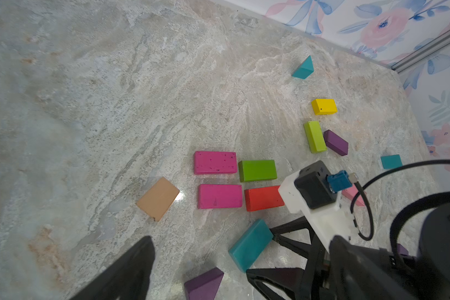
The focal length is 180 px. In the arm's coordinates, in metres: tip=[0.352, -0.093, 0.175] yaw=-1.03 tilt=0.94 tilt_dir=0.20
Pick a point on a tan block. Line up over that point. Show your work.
Tan block: pixel (154, 203)
Going straight down, the gripper lands at: (189, 230)
Gap right in the picture ≈ -0.045 m
Gap up in the picture ≈ 0.027 m
Picture right, in the arm's axes = (cos(yaw), sin(yaw)) = (cos(-1.03), sin(-1.03)) = (0.515, -0.857)
Picture up, in the arm's axes = (-sin(yaw), cos(yaw)) = (0.857, 0.515)
Move = gap right * picture right + gap up * picture up = -0.045 * (0.515, -0.857) + 0.027 * (0.857, 0.515) = (0.000, 0.052) m
Target = tip + move = (0.352, -0.093) + (0.000, 0.052) = (0.352, -0.041) m
Length of the move = sqrt(0.000^2 + 0.052^2) = 0.052 m
Lined up to begin with (within 0.02 m)? 0.052 >= 0.02, so no
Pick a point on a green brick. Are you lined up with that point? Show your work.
Green brick: pixel (255, 170)
Going straight down, the gripper lands at: (189, 230)
Gap right in the picture ≈ 0.088 m
Gap up in the picture ≈ 0.077 m
Picture right, in the arm's axes = (cos(yaw), sin(yaw)) = (cos(-1.03), sin(-1.03)) = (0.515, -0.857)
Picture up, in the arm's axes = (-sin(yaw), cos(yaw)) = (0.857, 0.515)
Move = gap right * picture right + gap up * picture up = 0.088 * (0.515, -0.857) + 0.077 * (0.857, 0.515) = (0.111, -0.036) m
Target = tip + move = (0.352, -0.093) + (0.111, -0.036) = (0.463, -0.129) m
Length of the move = sqrt(0.111^2 + (-0.036)^2) = 0.117 m
Lined up (within 0.02 m)? 0.117 >= 0.02, so no
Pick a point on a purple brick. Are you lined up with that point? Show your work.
Purple brick: pixel (335, 143)
Going straight down, the gripper lands at: (189, 230)
Gap right in the picture ≈ 0.283 m
Gap up in the picture ≈ 0.151 m
Picture right, in the arm's axes = (cos(yaw), sin(yaw)) = (cos(-1.03), sin(-1.03)) = (0.515, -0.857)
Picture up, in the arm's axes = (-sin(yaw), cos(yaw)) = (0.857, 0.515)
Move = gap right * picture right + gap up * picture up = 0.283 * (0.515, -0.857) + 0.151 * (0.857, 0.515) = (0.275, -0.165) m
Target = tip + move = (0.352, -0.093) + (0.275, -0.165) = (0.627, -0.258) m
Length of the move = sqrt(0.275^2 + (-0.165)^2) = 0.321 m
Lined up (within 0.02 m)? 0.321 >= 0.02, so no
